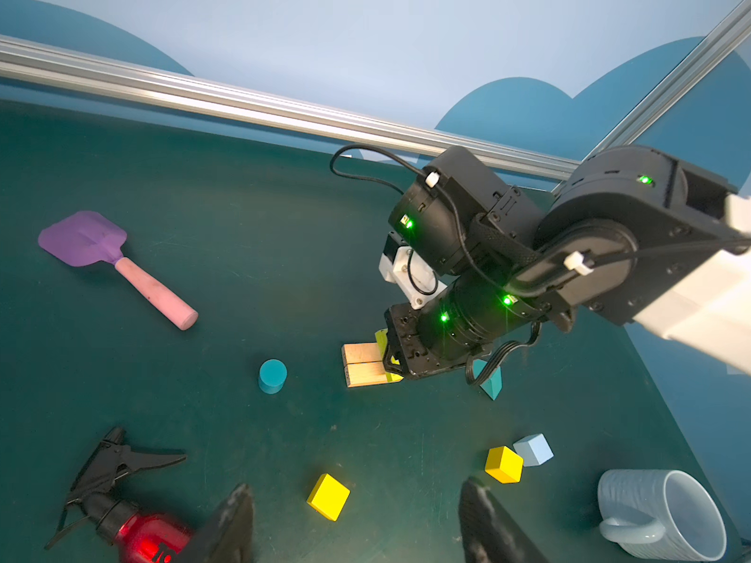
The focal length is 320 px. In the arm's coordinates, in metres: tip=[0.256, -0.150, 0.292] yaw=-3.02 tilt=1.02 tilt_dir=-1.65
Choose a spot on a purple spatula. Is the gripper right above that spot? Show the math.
Purple spatula: at (85, 240)
Spot straight below the gripper: (267, 508)
Error right in the picture ≈ -0.238 m
Error up in the picture ≈ 0.249 m
Picture right, in the arm's axes = (cos(yaw), sin(yaw)) = (cos(-3.02), sin(-3.02)) = (-0.993, -0.121)
Picture up, in the arm's axes = (-sin(yaw), cos(yaw)) = (0.121, -0.993)
Move = error right × picture right + error up × picture up = -0.238 × (-0.993, -0.121) + 0.249 × (0.121, -0.993) = (0.266, -0.218) m
Goal = tip + move = (0.256, -0.150) + (0.266, -0.218) = (0.522, -0.368) m
Distance to move = √(0.266² + (-0.218)²) = 0.344 m
Lined up (within 0.02 m)? 0.344 ≥ 0.02, so no
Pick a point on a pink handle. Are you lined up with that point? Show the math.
Pink handle: at (166, 301)
Spot straight below the gripper: (267, 508)
Error right in the picture ≈ -0.138 m
Error up in the picture ≈ 0.189 m
Picture right, in the arm's axes = (cos(yaw), sin(yaw)) = (cos(-3.02), sin(-3.02)) = (-0.993, -0.121)
Picture up, in the arm's axes = (-sin(yaw), cos(yaw)) = (0.121, -0.993)
Move = error right × picture right + error up × picture up = -0.138 × (-0.993, -0.121) + 0.189 × (0.121, -0.993) = (0.160, -0.171) m
Goal = tip + move = (0.256, -0.150) + (0.160, -0.171) = (0.416, -0.321) m
Distance to move = √(0.160² + (-0.171)²) = 0.234 m
Lined up (within 0.02 m)? 0.234 ≥ 0.02, so no
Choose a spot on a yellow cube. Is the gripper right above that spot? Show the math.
Yellow cube: at (330, 493)
Spot straight below the gripper: (267, 508)
Error right in the picture ≈ 0.058 m
Error up in the picture ≈ 0.011 m
Picture right, in the arm's axes = (cos(yaw), sin(yaw)) = (cos(-3.02), sin(-3.02)) = (-0.993, -0.121)
Picture up, in the arm's axes = (-sin(yaw), cos(yaw)) = (0.121, -0.993)
Move = error right × picture right + error up × picture up = 0.058 × (-0.993, -0.121) + 0.011 × (0.121, -0.993) = (-0.056, -0.018) m
Goal = tip + move = (0.256, -0.150) + (-0.056, -0.018) = (0.200, -0.168) m
Distance to move = √((-0.056)² + (-0.018)²) = 0.059 m
Lined up (within 0.02 m)? 0.059 ≥ 0.02, so no
